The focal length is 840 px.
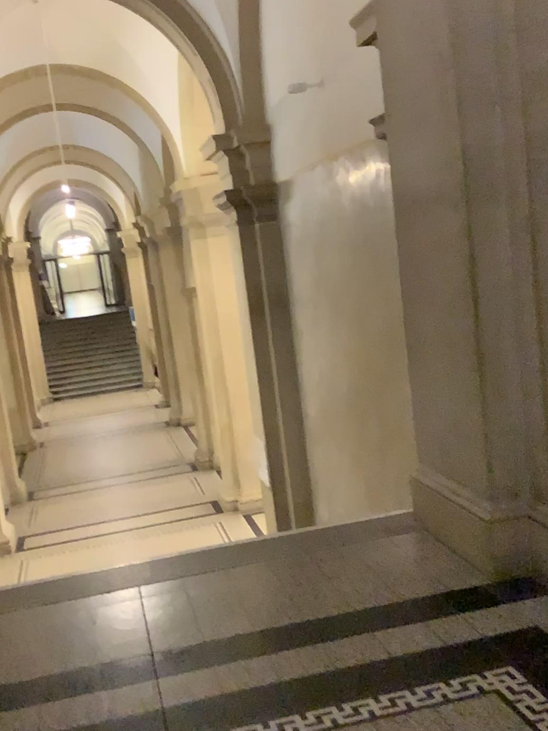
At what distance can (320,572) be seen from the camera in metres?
3.73

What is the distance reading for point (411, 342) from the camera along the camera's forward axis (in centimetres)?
392

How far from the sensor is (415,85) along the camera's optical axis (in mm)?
3468

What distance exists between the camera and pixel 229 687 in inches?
111

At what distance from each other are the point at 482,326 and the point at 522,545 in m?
0.87

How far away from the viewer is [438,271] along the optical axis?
360 cm

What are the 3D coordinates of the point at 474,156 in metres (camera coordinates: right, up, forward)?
(0.77, 0.81, 3.31)

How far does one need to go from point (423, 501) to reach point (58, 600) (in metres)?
1.76

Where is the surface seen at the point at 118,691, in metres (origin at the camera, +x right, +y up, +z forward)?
(-0.54, -1.13, 2.88)

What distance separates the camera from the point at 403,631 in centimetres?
309

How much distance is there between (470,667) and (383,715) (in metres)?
0.40

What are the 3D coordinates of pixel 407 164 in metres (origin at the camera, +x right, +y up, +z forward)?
(0.56, 0.85, 3.61)

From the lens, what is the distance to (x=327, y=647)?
304cm

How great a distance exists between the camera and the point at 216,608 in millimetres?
3461

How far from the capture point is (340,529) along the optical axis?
14.1 ft
